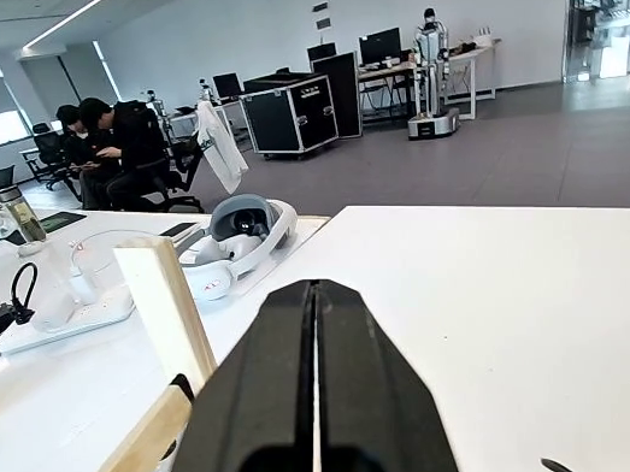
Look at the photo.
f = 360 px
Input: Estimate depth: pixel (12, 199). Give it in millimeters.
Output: approximately 1133 millimeters
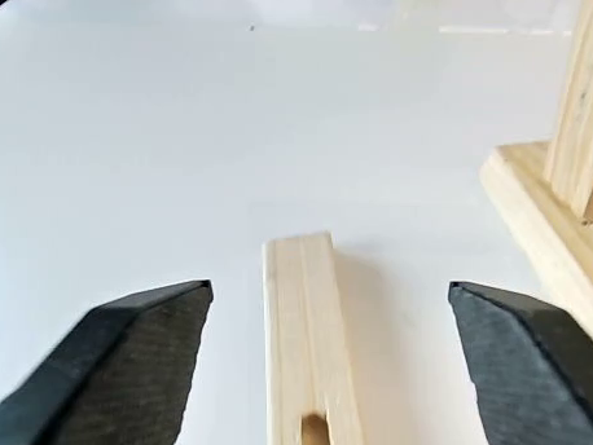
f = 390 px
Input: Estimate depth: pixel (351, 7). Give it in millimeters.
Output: approximately 463 millimeters
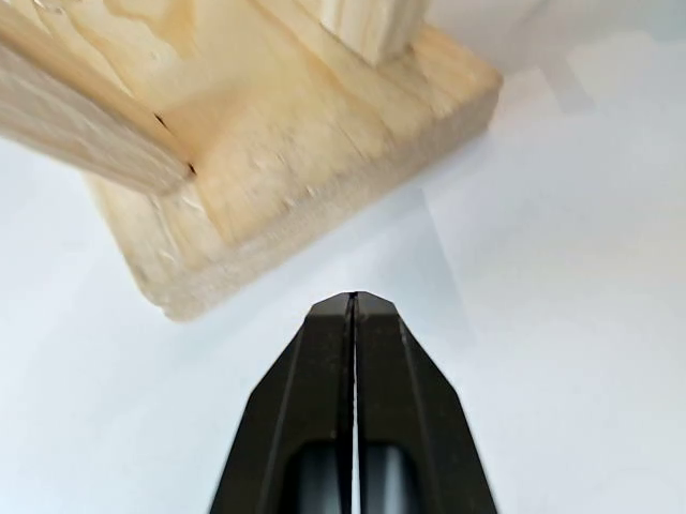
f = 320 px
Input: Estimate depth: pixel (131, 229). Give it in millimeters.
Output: approximately 124 millimeters
